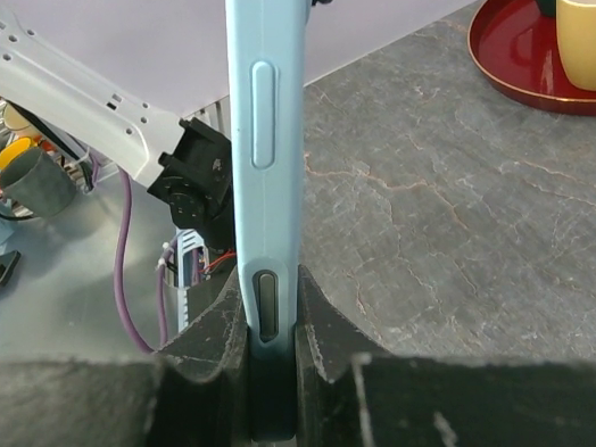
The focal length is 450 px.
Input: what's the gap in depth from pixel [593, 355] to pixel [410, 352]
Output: 5.1 centimeters
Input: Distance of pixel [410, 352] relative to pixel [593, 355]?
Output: 12.8 centimeters
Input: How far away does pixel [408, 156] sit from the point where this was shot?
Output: 50.6 centimeters
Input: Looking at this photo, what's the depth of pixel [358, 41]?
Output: 71.7 centimeters
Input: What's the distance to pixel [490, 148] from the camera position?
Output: 46.7 centimeters
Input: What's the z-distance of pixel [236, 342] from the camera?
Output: 8.5 centimeters
